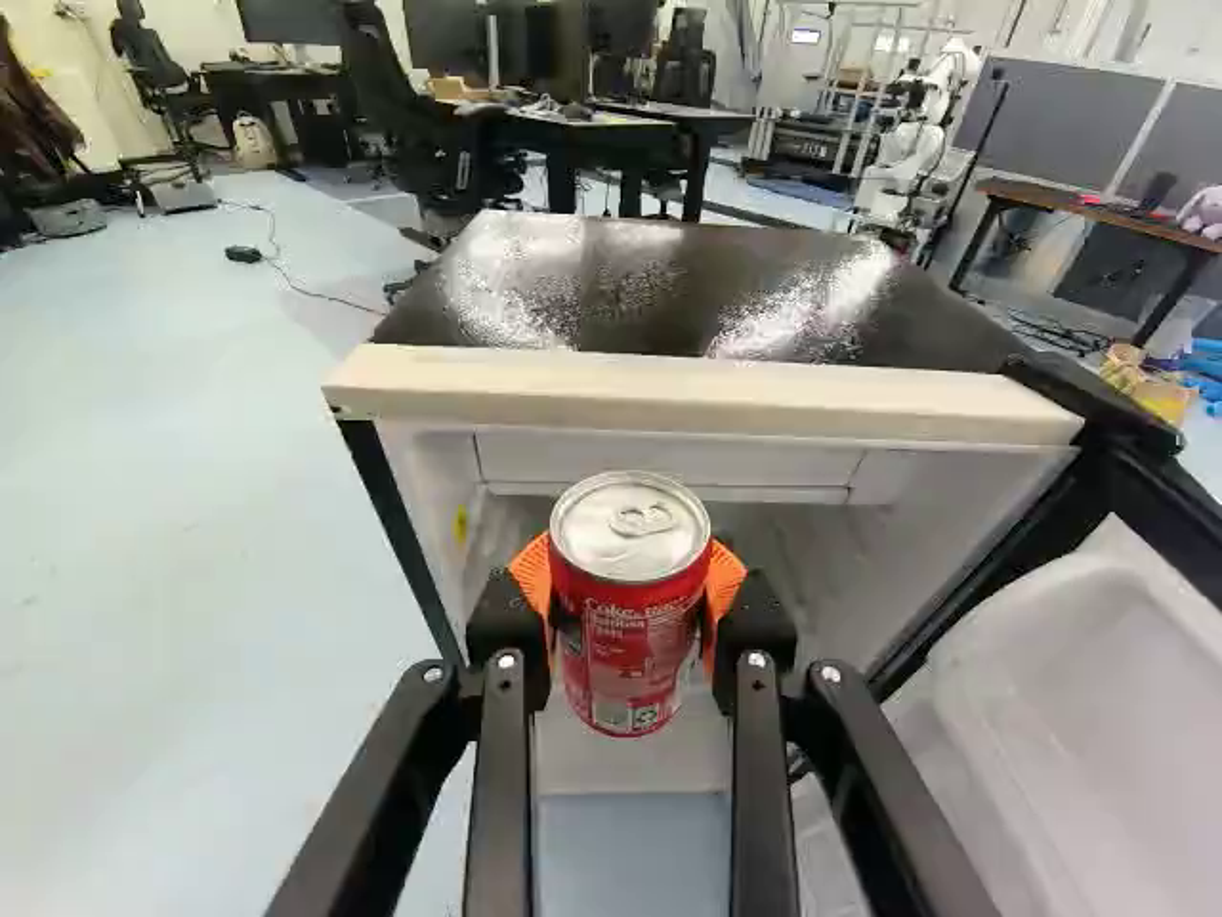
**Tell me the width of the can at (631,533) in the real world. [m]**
Roughly 0.046 m.

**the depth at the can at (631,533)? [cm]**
Roughly 15.6 cm.

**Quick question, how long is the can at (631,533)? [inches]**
Roughly 4.3 in.

